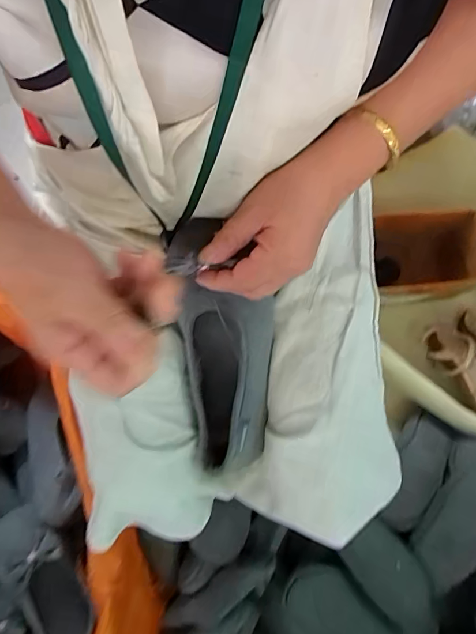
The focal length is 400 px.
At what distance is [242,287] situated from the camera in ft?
1.055

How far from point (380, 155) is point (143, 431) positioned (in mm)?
292

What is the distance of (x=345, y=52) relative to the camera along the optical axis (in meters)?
0.195

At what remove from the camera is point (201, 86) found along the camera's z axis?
8.24 inches

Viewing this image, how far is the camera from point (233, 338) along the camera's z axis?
359 mm

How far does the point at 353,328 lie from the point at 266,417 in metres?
0.121

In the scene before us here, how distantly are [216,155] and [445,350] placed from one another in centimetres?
69.1

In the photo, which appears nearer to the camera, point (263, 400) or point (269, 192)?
point (269, 192)

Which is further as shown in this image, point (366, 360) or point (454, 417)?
point (454, 417)

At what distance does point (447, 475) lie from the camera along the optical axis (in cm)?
71.3

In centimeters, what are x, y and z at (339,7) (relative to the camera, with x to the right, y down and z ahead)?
(4.5, -13.8, 17.4)

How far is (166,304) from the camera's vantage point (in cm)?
23.8

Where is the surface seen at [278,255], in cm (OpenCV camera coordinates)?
(3.0, -4.5, 29.3)

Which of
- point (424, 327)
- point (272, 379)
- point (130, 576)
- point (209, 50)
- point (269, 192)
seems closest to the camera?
point (209, 50)

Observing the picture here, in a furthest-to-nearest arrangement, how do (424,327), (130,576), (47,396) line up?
(424,327), (47,396), (130,576)

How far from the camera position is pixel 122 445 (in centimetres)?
35.2

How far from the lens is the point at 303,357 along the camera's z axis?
38.2cm

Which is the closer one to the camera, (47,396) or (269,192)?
(269,192)

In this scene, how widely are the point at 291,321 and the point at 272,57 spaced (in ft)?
0.793

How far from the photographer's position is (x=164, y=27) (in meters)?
0.184

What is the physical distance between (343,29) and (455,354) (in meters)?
0.732

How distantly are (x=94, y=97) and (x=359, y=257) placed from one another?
0.961ft

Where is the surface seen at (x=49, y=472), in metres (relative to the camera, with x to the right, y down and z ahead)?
(-0.288, 0.238, 0.611)
